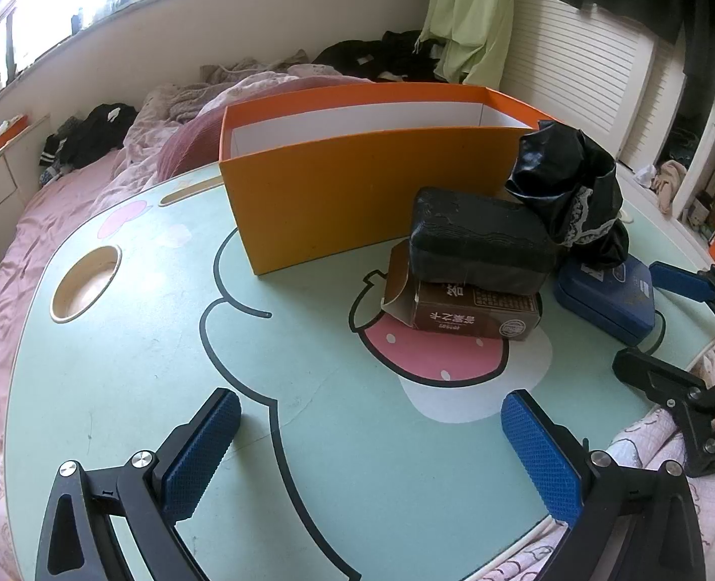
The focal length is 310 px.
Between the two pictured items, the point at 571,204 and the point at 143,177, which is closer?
the point at 571,204

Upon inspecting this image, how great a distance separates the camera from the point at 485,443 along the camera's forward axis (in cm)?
9.8

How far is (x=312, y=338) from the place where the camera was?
5.22 inches

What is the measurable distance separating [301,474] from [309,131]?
23.6 centimetres

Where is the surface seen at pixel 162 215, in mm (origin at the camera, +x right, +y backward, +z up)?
(-160, -213, 63)

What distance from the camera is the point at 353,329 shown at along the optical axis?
135 mm

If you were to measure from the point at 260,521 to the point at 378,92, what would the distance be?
292mm

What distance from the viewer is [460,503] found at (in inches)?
3.30

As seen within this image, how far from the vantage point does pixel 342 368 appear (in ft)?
0.402

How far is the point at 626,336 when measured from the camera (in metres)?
0.116

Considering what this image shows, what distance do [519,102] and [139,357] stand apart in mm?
327

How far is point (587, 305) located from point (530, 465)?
9.4cm

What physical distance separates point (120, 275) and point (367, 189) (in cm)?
17.5

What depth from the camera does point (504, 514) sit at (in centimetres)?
7.8

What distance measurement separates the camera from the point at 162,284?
15.9 cm

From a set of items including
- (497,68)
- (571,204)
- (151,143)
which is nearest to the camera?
(571,204)

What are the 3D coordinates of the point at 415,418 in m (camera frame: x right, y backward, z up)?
(0.022, -0.107, -0.048)

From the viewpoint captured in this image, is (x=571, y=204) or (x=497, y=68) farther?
(x=497, y=68)

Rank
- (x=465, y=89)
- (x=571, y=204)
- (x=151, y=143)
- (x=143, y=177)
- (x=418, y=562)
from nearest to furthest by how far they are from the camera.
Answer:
(x=418, y=562)
(x=571, y=204)
(x=465, y=89)
(x=143, y=177)
(x=151, y=143)

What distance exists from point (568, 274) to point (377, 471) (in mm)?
128

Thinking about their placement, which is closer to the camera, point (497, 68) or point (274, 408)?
point (274, 408)

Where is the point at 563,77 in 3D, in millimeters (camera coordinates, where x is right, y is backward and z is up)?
(643, -643, 695)

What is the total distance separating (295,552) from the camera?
0.074 metres
